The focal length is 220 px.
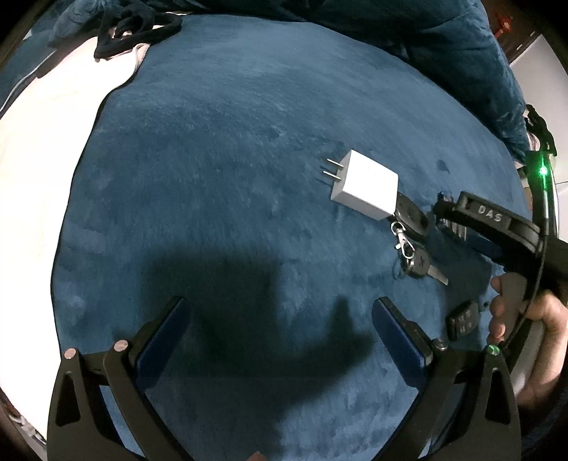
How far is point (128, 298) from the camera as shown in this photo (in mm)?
110

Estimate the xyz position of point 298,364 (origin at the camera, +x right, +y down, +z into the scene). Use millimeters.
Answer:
(10, 81, 122)

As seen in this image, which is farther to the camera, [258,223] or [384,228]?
[384,228]

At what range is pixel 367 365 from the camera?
0.131m

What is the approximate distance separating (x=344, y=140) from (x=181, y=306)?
192 millimetres

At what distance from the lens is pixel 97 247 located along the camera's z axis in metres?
0.113

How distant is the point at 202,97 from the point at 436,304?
11.64 inches

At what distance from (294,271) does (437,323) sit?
14.6 centimetres

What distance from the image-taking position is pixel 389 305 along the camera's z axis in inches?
3.77

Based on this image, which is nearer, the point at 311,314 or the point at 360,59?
the point at 311,314

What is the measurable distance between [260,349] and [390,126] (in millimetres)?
267

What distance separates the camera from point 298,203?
15.7cm

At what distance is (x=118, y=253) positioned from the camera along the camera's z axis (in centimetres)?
11.7

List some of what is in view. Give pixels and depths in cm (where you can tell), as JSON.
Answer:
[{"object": "black remote fob", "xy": [463, 319]}, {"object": "white plug adapter", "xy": [363, 188], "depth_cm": 14.6}]

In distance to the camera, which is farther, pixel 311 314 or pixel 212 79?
pixel 212 79

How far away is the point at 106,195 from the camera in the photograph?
0.410 ft

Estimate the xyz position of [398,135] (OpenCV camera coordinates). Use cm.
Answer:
(13.9, -12.2, 21.7)

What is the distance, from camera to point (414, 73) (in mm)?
328
